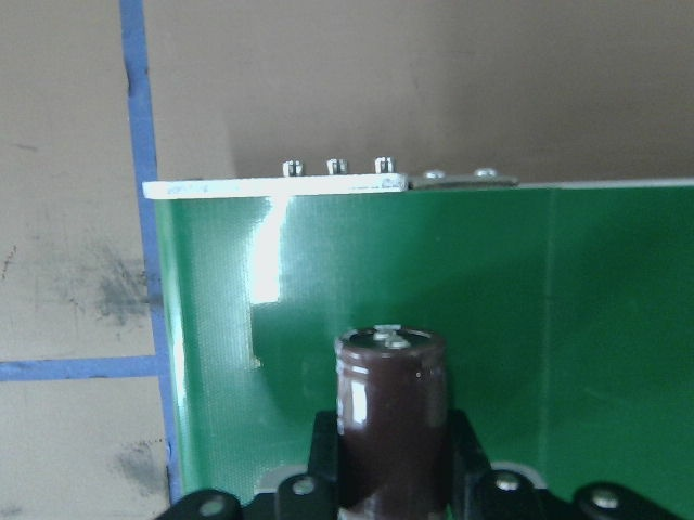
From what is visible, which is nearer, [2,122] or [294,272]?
[294,272]

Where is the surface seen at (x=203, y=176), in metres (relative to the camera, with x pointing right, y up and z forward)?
(-0.065, 0.037, 0.221)

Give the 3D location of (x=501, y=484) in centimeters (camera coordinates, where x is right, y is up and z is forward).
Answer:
(3.4, -5.1, 11.2)

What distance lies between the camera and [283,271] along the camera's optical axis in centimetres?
15.7

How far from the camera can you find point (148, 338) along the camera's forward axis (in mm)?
235

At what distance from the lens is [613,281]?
0.15 metres

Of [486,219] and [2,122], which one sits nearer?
[486,219]

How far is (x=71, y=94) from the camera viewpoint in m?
0.22

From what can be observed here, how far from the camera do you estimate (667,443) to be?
6.31 inches

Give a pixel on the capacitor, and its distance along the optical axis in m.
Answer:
(389, 416), 0.131 m

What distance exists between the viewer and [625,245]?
0.497 feet

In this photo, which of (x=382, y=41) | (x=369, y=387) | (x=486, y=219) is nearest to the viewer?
(x=369, y=387)

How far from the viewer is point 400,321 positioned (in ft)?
0.52

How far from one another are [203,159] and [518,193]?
0.449ft

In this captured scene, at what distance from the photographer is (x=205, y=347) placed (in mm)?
162

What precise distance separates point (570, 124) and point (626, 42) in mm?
39

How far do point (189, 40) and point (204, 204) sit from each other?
0.324 feet

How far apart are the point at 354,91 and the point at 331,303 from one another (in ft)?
0.34
